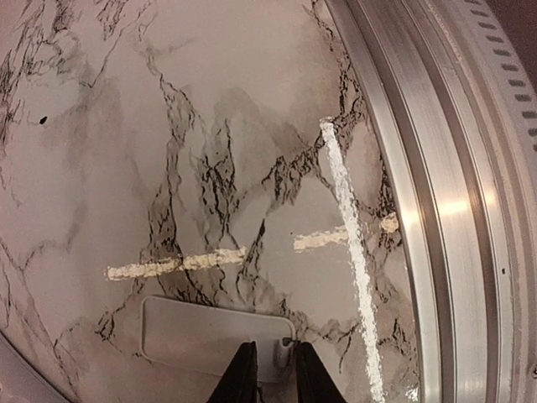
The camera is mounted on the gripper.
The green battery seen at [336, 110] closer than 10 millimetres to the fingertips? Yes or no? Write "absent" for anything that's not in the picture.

absent

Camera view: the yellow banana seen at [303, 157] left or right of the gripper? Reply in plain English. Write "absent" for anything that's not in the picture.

absent

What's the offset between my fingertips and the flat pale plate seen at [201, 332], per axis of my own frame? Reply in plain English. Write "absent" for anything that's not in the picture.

29 millimetres left, 2 millimetres up and 8 millimetres forward to reach the flat pale plate seen at [201, 332].

